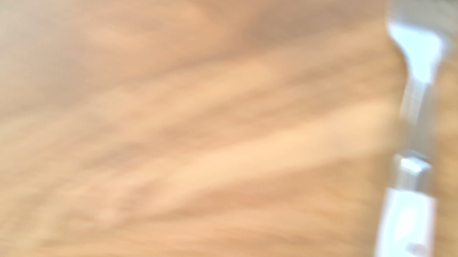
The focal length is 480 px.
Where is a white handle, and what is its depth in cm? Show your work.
Position in the image: (404, 247)
Edge pixels: (378, 230), (433, 236)
Apparent size = √((433 - 378)² + (236 - 230)²) = 55 px
Physical size ≈ 2.1 cm
Distance from the camera = focal length · physical size / apparent size = 480 · 2.1 / 55 = 18.3 cm
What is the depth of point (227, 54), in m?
0.183
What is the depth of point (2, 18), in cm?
18.1
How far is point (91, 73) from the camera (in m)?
0.181
